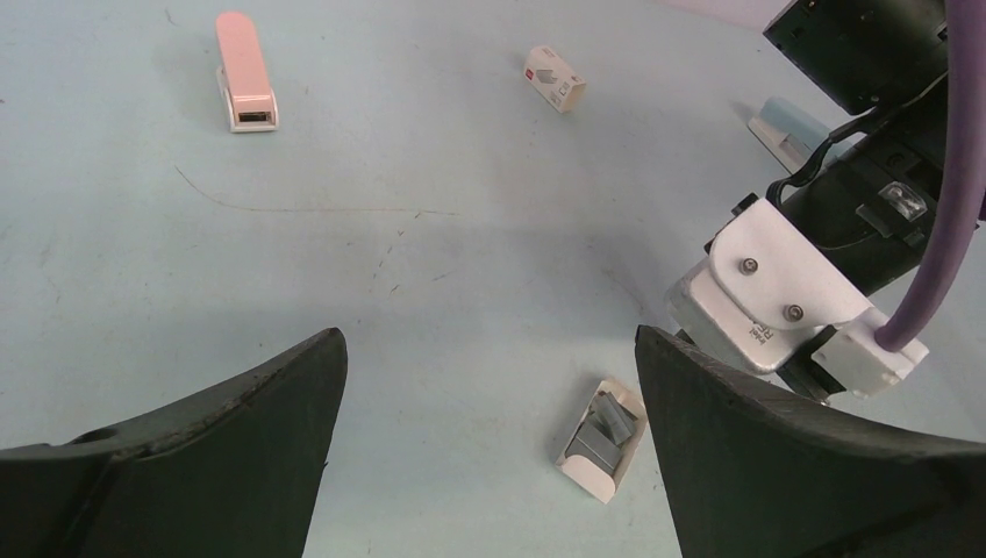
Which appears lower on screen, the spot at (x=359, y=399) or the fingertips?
the spot at (x=359, y=399)

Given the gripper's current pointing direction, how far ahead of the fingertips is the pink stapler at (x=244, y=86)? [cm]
19.3

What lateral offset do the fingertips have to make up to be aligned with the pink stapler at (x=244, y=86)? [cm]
left 14.5

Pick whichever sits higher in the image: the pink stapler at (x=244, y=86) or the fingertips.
the pink stapler at (x=244, y=86)

